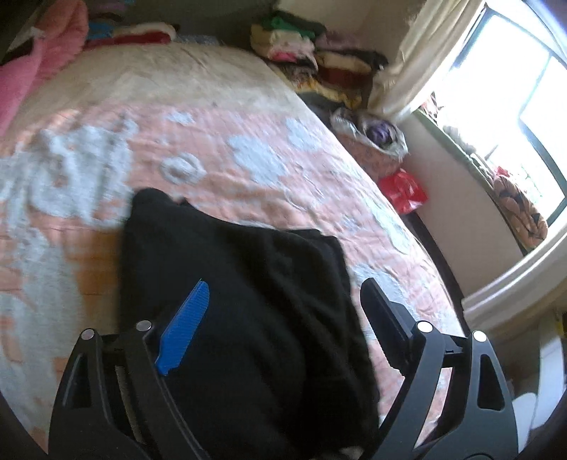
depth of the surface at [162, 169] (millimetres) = 260
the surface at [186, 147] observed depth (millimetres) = 309
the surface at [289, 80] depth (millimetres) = 1163
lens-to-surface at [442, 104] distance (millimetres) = 1302
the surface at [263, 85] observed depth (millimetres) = 682
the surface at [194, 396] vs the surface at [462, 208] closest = surface at [194, 396]
